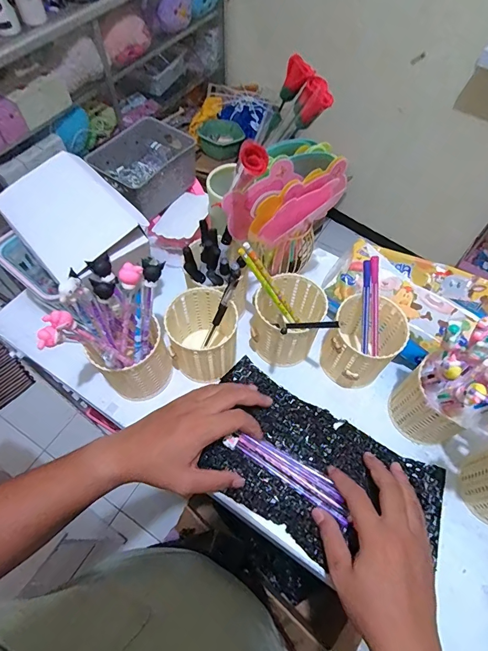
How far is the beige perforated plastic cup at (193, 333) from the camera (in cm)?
47.4
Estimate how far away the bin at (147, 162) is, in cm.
59.0
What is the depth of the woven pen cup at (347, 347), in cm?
47.5
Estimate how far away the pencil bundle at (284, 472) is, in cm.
43.5
